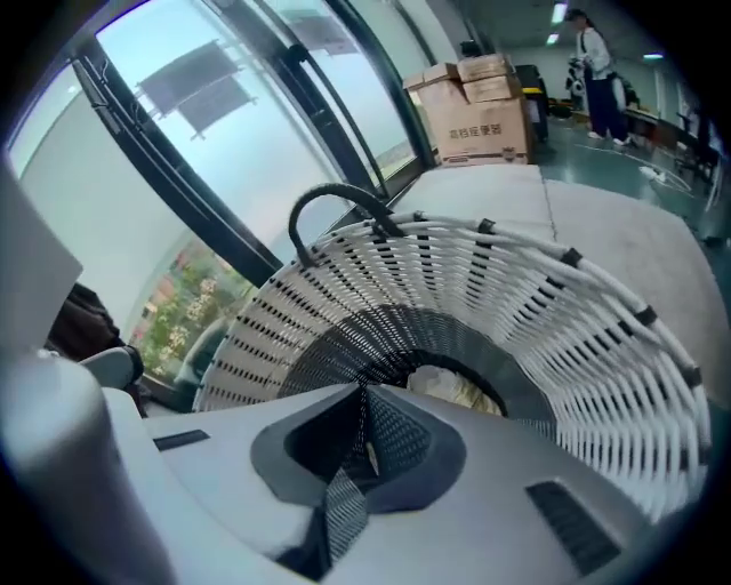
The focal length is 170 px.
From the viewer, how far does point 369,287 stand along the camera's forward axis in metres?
0.23

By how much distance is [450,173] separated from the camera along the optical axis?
108.7cm

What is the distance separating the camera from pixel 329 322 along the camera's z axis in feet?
0.96

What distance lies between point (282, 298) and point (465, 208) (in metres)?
0.94

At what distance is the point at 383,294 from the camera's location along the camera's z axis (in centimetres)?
24.3

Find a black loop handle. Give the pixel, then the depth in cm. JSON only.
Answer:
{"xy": [332, 201], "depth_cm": 95.2}

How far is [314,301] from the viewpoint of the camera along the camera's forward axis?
0.838ft

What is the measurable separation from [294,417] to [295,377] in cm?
28.7

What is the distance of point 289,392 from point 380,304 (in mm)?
251

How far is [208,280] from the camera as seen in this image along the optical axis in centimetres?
68.0

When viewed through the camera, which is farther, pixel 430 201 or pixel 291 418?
pixel 430 201

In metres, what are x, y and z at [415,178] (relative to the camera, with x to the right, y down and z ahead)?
(0.422, -1.026, 1.277)

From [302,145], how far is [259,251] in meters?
0.62

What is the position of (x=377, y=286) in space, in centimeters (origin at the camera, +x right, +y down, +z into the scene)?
(1.6, -1.7, 22.9)

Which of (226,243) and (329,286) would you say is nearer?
(329,286)

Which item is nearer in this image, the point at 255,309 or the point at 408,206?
the point at 255,309

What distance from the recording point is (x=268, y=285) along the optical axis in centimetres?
21.5

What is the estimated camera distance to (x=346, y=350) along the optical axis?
0.35 meters
